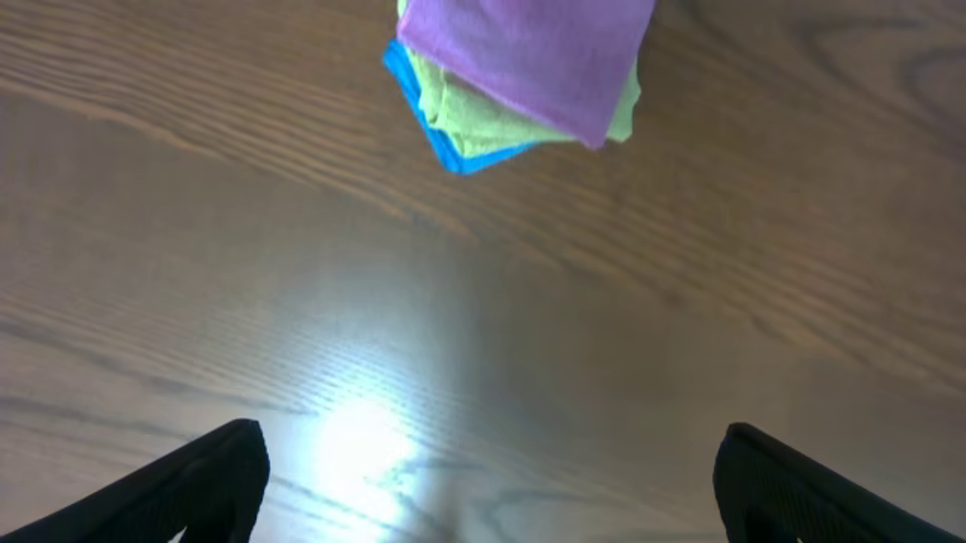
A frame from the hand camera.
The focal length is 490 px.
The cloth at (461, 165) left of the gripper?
Yep
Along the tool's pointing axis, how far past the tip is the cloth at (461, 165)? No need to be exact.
About 12 inches, forward only.
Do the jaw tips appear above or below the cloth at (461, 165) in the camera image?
The jaw tips appear below the cloth at (461, 165) in the camera image.
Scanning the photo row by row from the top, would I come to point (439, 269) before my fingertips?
Yep.
